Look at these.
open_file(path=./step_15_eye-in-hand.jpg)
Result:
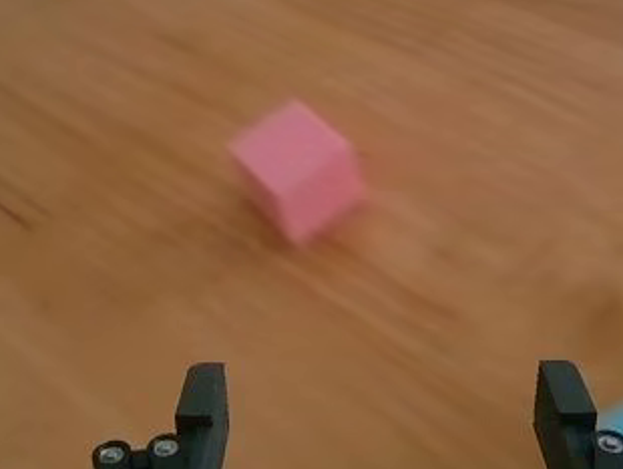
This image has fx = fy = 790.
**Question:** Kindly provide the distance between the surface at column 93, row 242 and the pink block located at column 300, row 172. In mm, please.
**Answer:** 89mm

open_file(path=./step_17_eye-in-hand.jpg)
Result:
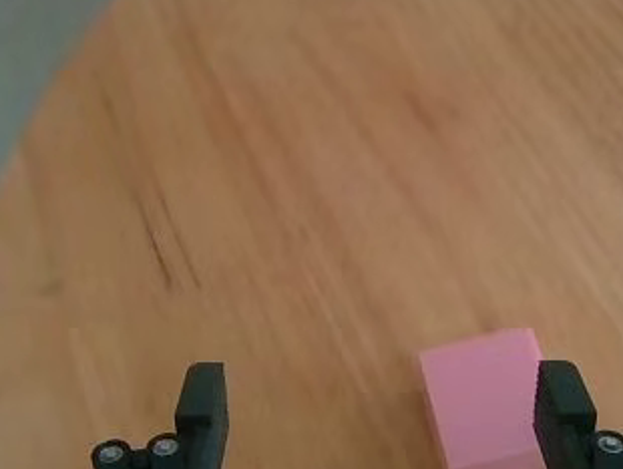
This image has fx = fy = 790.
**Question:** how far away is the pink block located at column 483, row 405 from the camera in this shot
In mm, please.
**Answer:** 195mm

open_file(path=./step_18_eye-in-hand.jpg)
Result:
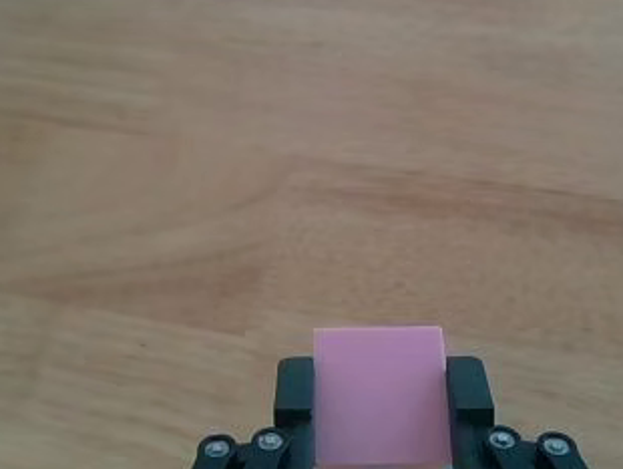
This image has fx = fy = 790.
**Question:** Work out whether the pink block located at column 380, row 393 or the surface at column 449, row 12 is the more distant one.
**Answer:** the surface at column 449, row 12

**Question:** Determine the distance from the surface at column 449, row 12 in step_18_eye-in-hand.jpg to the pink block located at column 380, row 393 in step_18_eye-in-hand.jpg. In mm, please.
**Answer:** 207mm

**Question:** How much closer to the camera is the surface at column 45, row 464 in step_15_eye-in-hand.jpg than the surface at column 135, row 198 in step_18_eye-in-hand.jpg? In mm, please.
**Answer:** 66mm

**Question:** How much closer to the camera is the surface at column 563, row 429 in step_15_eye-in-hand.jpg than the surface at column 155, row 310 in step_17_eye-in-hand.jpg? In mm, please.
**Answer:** 99mm

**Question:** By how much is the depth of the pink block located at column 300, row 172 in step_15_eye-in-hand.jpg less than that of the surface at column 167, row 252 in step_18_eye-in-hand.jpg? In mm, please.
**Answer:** 48mm

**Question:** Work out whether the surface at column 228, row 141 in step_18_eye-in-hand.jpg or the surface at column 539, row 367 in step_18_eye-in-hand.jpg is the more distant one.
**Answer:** the surface at column 228, row 141 in step_18_eye-in-hand.jpg

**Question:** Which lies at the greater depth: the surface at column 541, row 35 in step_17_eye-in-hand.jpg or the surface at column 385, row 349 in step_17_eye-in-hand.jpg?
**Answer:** the surface at column 541, row 35 in step_17_eye-in-hand.jpg

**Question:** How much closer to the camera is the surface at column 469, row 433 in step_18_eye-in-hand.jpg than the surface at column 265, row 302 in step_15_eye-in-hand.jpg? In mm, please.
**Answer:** 107mm

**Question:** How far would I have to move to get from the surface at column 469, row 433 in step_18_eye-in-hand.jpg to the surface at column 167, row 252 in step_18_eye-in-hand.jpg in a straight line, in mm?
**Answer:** 170mm

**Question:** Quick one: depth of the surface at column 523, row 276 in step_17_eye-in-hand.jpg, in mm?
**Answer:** 243mm

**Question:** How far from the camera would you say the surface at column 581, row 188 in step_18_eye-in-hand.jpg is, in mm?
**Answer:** 291mm

